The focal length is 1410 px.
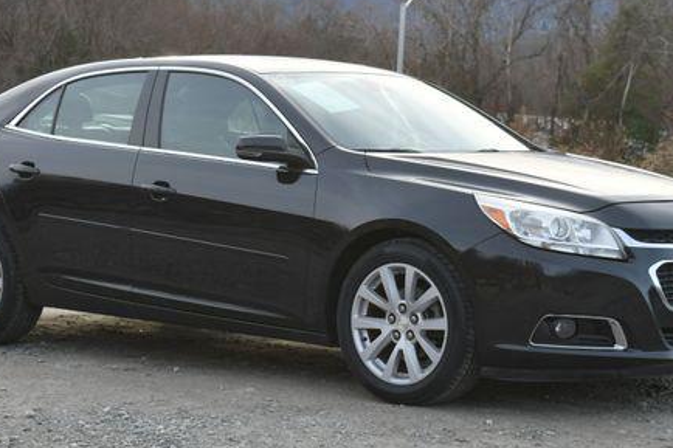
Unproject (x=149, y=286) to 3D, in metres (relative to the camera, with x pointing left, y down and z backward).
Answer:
(0.98, 0.33, -7.40)

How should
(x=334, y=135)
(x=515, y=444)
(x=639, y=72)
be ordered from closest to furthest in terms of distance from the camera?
1. (x=515, y=444)
2. (x=334, y=135)
3. (x=639, y=72)

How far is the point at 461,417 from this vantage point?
20.8 feet

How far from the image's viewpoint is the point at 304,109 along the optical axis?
7.13 metres

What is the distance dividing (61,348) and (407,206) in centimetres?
267

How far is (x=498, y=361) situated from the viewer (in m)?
6.33

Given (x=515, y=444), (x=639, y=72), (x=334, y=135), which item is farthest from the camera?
(x=639, y=72)

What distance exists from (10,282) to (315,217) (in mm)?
2152

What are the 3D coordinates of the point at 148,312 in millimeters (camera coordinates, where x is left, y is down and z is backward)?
(995, 467, -7441)

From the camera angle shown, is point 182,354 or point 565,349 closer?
point 565,349

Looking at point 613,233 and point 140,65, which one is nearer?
point 613,233

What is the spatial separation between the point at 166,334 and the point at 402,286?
262 centimetres

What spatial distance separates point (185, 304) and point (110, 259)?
1.88 ft

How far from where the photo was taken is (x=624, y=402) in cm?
683

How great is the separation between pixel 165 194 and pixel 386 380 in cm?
160

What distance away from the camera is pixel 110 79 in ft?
25.9

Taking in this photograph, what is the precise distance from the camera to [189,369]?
751cm

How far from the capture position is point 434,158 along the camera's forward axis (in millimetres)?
6865

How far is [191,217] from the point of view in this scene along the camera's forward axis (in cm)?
717

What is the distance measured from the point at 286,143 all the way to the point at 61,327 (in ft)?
8.91

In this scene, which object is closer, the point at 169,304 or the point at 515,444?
the point at 515,444

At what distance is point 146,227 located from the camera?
290 inches

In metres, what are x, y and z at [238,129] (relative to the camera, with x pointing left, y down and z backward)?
(0.51, -0.49, -7.25)
